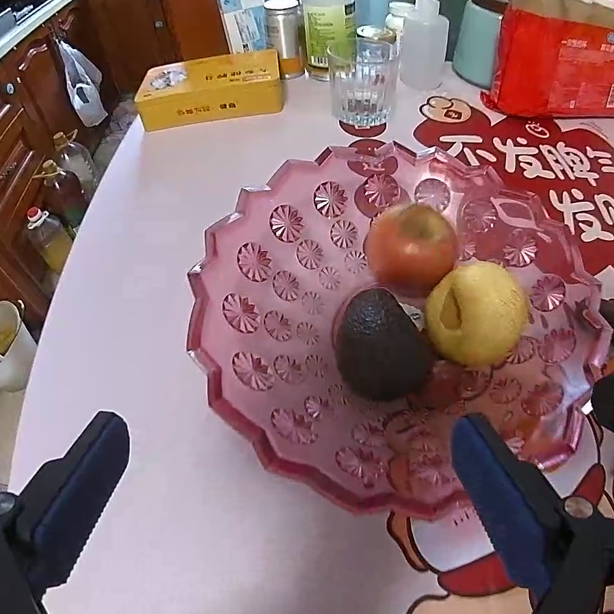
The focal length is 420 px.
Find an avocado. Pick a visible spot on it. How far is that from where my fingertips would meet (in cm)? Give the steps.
Where the fingertips would meet: at (283, 412), depth ≈ 13.1 cm
Avocado: at (383, 358), depth ≈ 23.7 cm
Forward = object depth - fingertip depth = 23.7 - 13.1 = 10.6 cm
Right of the fingertips ≈ 5.8 cm
Down from the fingertips ≈ -0.3 cm
Total distance = √(forward² + right² + down²) = √(10.6² + 5.8² + (-0.3)²) = 12.1 cm
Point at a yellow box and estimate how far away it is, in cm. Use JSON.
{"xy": [228, 87], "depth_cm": 45.2}
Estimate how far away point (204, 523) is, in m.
0.24
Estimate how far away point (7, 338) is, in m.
1.07
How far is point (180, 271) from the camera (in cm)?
35.7
